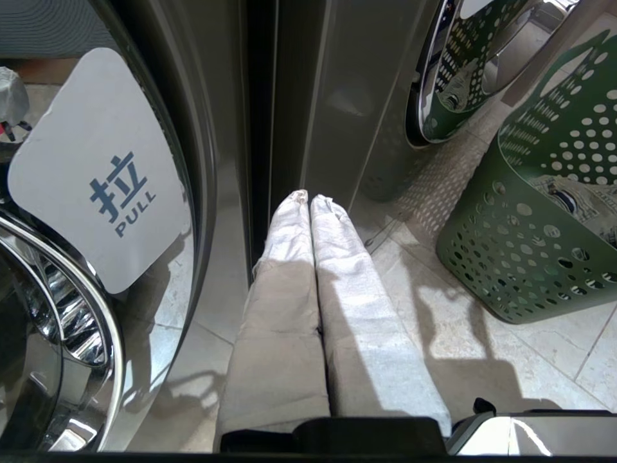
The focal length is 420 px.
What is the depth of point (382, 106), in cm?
29.4
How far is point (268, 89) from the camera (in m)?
0.266
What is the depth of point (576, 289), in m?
0.536
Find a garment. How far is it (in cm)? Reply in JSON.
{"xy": [611, 209], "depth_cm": 65.4}
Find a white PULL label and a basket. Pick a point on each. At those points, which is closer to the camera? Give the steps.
White PULL label: at (94, 182), depth ~ 14.0 cm
Basket: at (594, 132), depth ~ 73.2 cm
Compare the depths: 14.0 < 73.2
Closer: white PULL label
